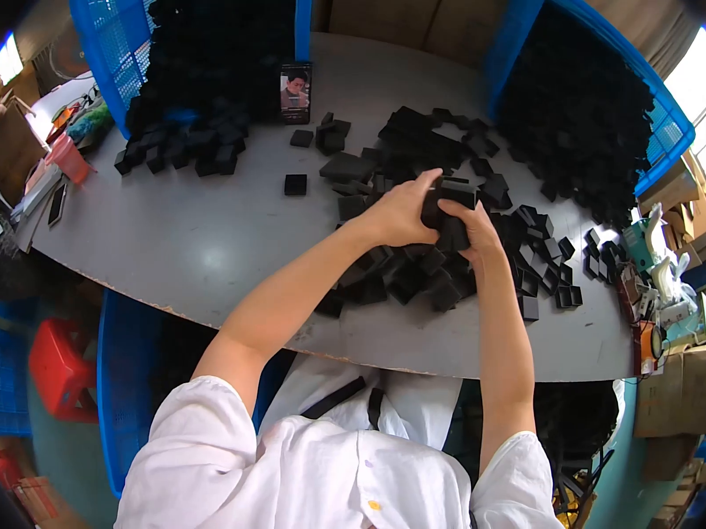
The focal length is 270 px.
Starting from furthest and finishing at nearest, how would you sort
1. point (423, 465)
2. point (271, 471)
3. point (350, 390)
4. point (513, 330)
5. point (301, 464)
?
point (350, 390), point (513, 330), point (423, 465), point (301, 464), point (271, 471)

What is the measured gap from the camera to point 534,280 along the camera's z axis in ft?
1.711

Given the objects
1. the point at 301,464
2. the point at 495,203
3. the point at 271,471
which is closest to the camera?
the point at 271,471

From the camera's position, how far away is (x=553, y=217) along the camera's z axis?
24.37 inches

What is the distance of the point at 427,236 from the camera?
13.42 inches

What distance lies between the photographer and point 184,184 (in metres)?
0.508

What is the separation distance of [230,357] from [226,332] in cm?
2.9

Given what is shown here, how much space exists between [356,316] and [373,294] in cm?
4.8

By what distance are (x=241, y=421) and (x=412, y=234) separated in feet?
0.891

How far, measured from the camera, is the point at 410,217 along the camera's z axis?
318 mm

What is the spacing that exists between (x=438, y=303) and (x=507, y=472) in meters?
0.312

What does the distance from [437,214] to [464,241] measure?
0.050 meters

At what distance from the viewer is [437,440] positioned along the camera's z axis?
1.472 ft

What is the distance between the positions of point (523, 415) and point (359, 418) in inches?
10.97

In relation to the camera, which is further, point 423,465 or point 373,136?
point 373,136

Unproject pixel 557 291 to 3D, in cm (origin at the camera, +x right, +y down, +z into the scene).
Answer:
(49.1, 6.4, 52.3)

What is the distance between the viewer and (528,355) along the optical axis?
1.022 ft

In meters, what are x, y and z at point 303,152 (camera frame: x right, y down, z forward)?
(-0.113, -0.253, 0.579)

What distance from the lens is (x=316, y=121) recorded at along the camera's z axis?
63.3 cm

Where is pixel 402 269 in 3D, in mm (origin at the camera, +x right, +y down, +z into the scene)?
(87, 8, 477)

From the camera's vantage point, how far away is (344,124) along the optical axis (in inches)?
23.78

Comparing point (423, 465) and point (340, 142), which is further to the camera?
point (340, 142)
